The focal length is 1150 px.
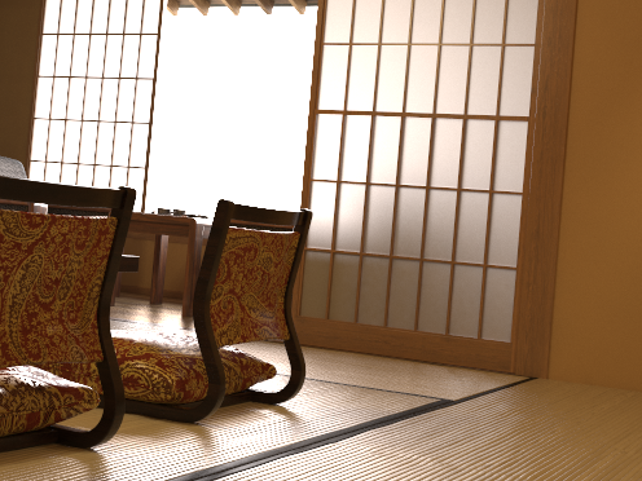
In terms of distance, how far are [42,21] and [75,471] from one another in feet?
19.6

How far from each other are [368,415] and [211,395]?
57cm

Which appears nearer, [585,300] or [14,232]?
[14,232]

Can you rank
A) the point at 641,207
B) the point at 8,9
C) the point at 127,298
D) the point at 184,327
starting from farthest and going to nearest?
the point at 8,9 → the point at 127,298 → the point at 184,327 → the point at 641,207

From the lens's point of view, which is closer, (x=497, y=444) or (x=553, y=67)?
(x=497, y=444)

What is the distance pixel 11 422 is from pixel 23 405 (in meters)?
0.04

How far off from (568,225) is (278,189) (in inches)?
369

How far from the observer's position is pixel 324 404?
3.28m

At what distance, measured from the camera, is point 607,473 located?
104 inches

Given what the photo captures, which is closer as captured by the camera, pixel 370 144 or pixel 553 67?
pixel 553 67

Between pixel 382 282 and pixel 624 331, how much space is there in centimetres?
294

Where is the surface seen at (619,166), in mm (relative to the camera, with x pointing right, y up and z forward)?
(1122, 282, 4357)

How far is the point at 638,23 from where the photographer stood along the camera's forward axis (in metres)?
4.34

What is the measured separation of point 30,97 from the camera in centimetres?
765

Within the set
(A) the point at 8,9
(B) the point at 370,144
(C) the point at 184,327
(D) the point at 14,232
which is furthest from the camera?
(A) the point at 8,9

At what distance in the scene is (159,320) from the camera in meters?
5.47

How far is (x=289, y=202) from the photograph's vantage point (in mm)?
13612

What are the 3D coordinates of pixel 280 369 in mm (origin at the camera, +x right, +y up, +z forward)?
(-142, -444, 3985)

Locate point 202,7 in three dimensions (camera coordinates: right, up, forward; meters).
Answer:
(-0.94, 1.85, 9.01)

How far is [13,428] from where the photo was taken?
226cm

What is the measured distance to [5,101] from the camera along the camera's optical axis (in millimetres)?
7744

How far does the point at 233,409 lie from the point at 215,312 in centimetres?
35

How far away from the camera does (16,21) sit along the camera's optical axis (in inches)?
304
